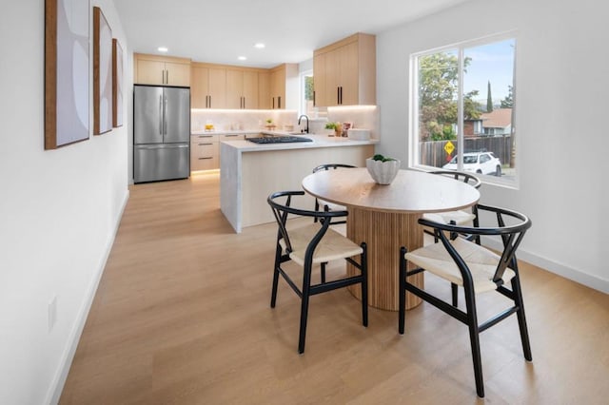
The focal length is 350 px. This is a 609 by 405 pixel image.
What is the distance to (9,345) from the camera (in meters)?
1.13

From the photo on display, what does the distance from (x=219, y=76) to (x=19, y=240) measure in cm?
731

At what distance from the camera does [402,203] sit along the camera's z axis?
6.20 ft

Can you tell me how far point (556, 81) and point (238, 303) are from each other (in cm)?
299

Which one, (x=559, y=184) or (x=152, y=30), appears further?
(x=152, y=30)

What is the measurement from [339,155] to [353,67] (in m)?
1.24

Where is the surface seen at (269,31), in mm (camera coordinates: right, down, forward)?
(-481, -2366, 4867)

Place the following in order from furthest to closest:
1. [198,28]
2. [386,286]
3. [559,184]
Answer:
[198,28] > [559,184] > [386,286]

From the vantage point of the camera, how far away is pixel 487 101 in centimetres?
352

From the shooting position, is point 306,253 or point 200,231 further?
point 200,231

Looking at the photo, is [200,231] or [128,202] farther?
[128,202]

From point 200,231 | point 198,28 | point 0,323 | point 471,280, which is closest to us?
point 0,323

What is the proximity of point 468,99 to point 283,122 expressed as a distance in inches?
204

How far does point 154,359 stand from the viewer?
1.81 meters

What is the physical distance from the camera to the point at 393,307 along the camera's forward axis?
2.28 meters

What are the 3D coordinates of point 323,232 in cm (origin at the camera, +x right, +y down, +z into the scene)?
(10, 16, 188)

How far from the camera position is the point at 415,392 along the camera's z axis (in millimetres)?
1593

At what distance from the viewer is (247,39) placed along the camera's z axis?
210 inches

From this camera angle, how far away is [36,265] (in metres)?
1.36

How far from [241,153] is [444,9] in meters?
2.70

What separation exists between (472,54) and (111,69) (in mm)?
3580

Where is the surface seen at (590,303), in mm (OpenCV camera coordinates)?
(1940, 688, 2385)

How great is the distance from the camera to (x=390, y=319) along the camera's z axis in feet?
7.14
